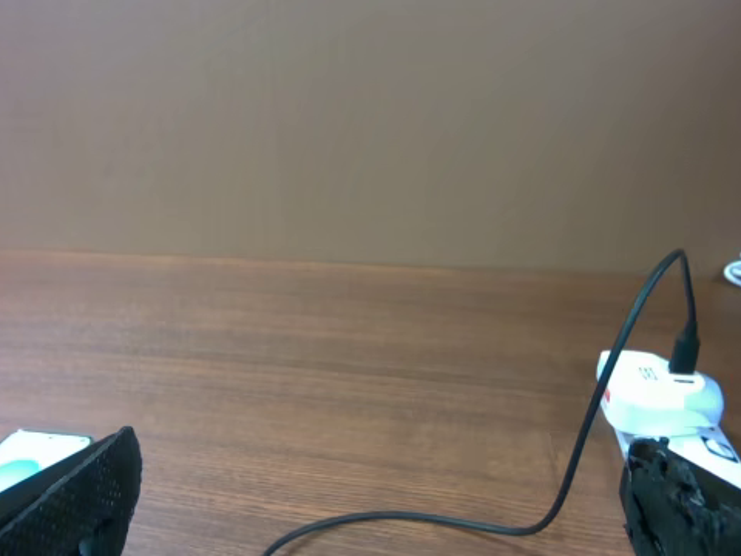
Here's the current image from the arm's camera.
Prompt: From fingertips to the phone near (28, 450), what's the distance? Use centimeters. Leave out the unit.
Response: 37.4

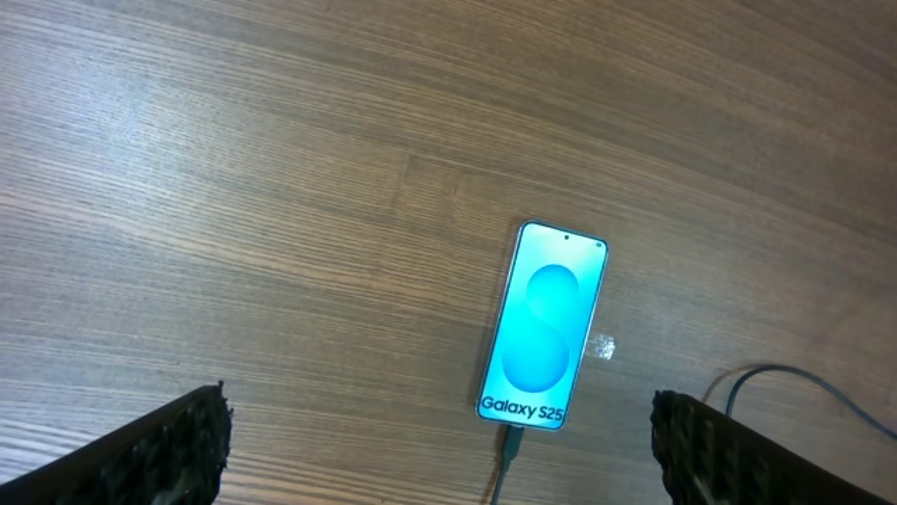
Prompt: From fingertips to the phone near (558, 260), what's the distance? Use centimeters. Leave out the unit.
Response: 24.7

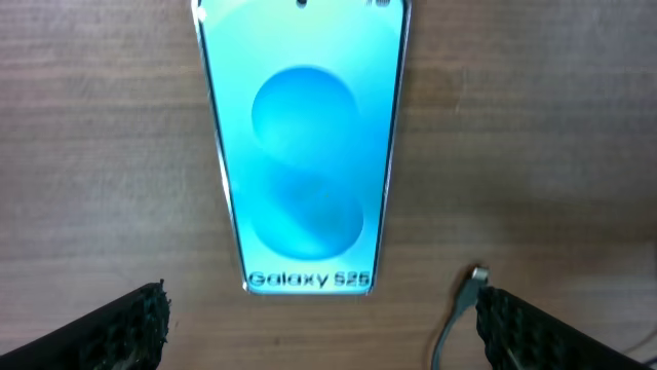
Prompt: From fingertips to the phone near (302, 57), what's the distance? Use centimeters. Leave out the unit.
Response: 8.2

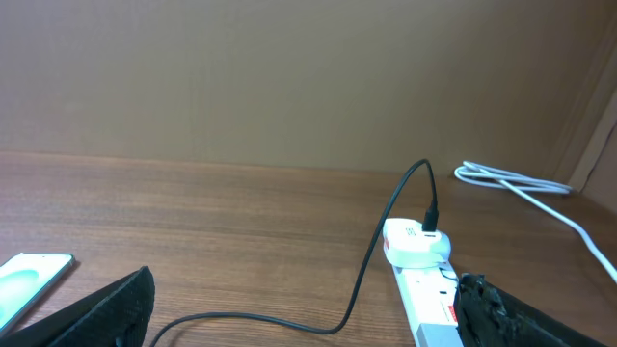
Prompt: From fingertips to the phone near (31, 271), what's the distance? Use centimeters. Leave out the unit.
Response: 38.6

